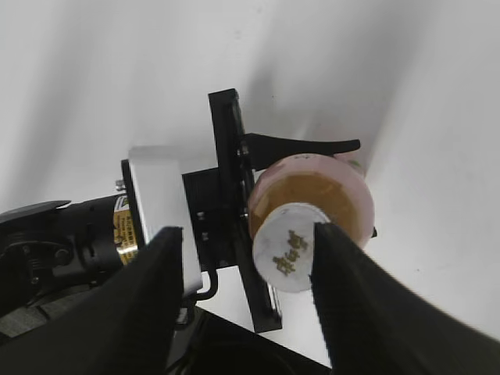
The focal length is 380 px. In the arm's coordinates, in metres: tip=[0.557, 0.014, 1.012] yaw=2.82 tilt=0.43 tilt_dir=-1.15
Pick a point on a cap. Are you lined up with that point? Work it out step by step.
Cap: pixel (285, 248)
Going straight down, the gripper lands at: (256, 244)
Offset right in the image ≈ 0.010 m
Offset up in the image ≈ -0.001 m
Image right, in the arm's axes = (cos(yaw), sin(yaw)) = (cos(2.82), sin(2.82)) = (-0.949, 0.316)
Image up, in the arm's axes = (-sin(yaw), cos(yaw)) = (-0.316, -0.949)
Move = offset right · image right + offset up · image up = 0.010 · (-0.949, 0.316) + (-0.001) · (-0.316, -0.949) = (-0.009, 0.004) m
Target = tip + move = (0.557, 0.014) + (-0.009, 0.004) = (0.548, 0.018) m
Length of the move = √((-0.009)² + 0.004²) = 0.010 m
Lined up (within 0.02 m)? 0.010 < 0.02, so yes
